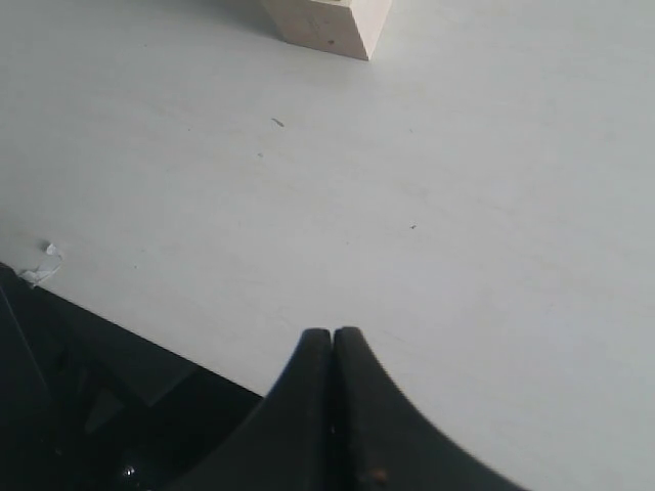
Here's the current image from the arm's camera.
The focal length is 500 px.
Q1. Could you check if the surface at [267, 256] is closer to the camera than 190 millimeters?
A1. No.

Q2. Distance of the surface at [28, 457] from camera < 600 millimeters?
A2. Yes.

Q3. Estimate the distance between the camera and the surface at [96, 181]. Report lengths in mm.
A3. Approx. 483 millimeters.

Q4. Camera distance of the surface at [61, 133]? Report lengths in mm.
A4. Approx. 505 millimeters.

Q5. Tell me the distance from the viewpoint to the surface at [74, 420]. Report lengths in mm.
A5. Approx. 447 millimeters.

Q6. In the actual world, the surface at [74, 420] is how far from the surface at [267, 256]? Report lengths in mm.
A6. Approx. 227 millimeters.

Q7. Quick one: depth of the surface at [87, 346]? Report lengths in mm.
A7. Approx. 466 millimeters.

